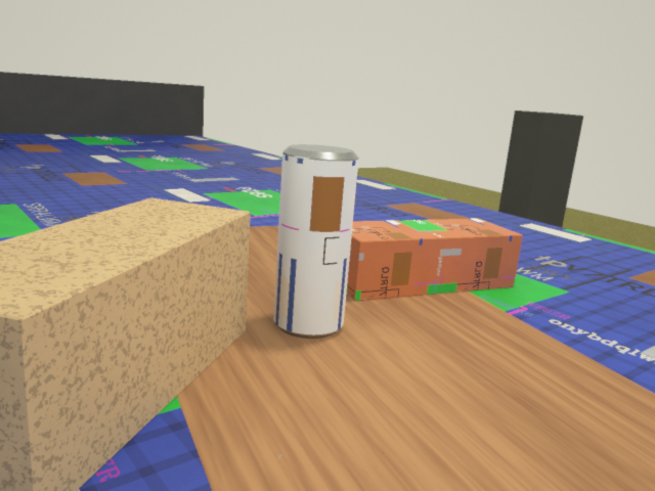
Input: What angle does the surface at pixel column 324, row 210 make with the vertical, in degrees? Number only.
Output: 0
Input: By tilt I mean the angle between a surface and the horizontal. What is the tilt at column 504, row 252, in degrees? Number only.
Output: 90
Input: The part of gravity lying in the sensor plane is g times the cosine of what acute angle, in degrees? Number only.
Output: 16
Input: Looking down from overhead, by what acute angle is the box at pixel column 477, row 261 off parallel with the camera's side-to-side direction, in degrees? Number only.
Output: 23
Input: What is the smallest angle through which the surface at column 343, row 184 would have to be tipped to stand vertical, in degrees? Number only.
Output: 0
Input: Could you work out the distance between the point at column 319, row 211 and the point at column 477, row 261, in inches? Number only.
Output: 8
